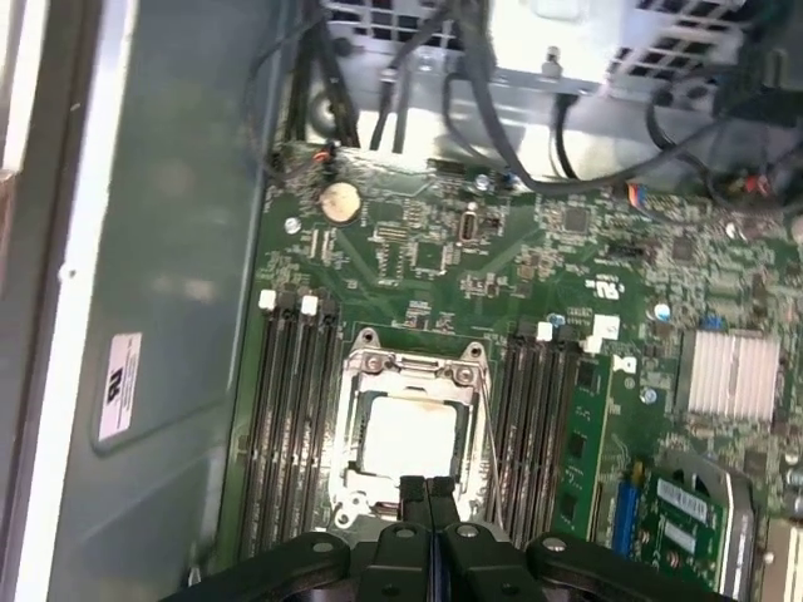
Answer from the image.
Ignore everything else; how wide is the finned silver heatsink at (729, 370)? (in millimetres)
The width of the finned silver heatsink at (729, 370) is 47 millimetres.

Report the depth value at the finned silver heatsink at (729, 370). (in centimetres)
The depth of the finned silver heatsink at (729, 370) is 24.8 centimetres.

